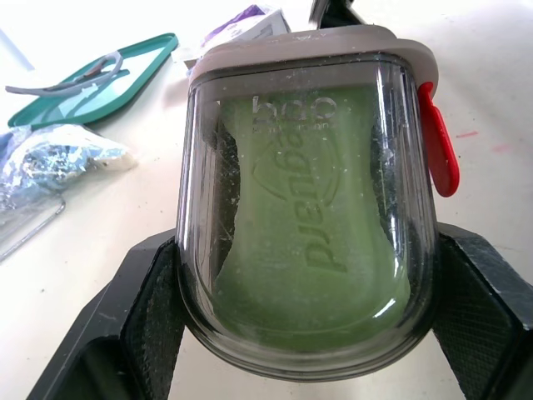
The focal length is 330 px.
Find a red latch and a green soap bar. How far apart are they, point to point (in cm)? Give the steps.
Red latch: pixel (441, 156), depth ~ 8.0 cm
Green soap bar: pixel (311, 279), depth ~ 7.3 cm
Gap across the image ~ 4.4 cm
Depth gap = 8.0 - 7.3 = 0.7 cm
Distance = sqrt(gap across the image**2 + depth gap**2) = sqrt(4.4**2 + 0.7**2) = 4.5 cm
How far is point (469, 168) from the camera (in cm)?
17.0
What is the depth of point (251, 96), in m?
0.088
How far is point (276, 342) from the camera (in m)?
0.071
